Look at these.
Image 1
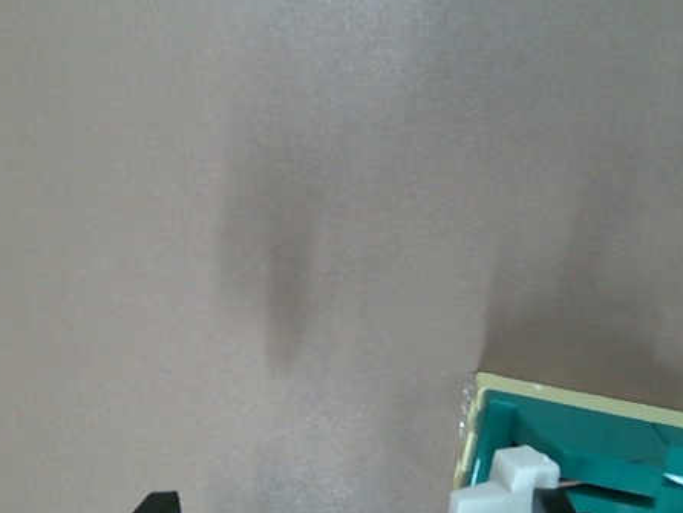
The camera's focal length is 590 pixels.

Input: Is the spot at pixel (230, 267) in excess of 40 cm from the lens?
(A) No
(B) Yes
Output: A
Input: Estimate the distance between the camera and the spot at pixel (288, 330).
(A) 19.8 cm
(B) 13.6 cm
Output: A
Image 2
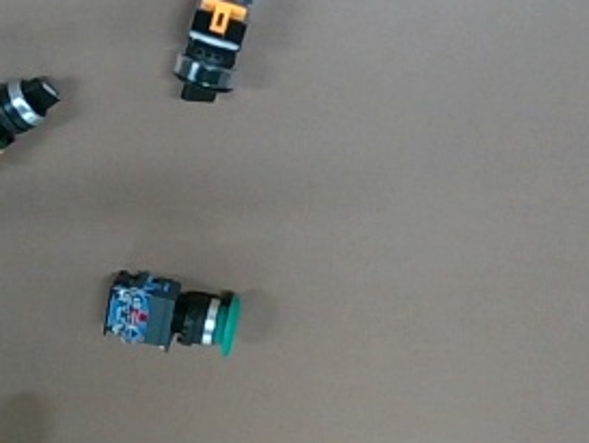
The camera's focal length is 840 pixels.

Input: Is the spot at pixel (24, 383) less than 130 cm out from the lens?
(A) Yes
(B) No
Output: A
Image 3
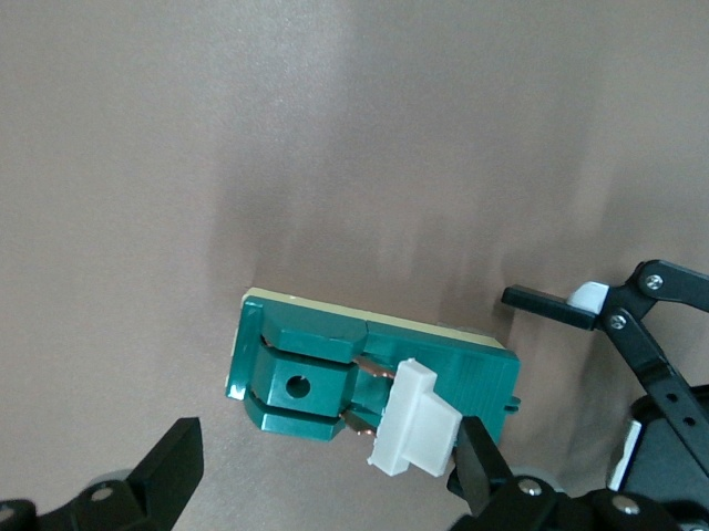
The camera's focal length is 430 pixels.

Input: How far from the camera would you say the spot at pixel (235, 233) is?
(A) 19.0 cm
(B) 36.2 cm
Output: A
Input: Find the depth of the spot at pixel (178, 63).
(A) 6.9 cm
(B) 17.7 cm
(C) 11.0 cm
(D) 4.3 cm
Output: B
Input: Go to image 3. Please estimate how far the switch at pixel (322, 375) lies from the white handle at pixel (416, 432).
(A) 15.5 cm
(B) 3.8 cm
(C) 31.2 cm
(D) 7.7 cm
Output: B
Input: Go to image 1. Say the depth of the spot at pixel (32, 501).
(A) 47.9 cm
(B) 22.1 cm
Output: B
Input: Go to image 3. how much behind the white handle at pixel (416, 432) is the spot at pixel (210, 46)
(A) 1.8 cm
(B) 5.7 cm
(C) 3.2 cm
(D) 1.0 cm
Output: C
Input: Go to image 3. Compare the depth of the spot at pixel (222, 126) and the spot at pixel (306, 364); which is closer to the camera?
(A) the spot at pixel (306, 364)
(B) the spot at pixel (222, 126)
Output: A
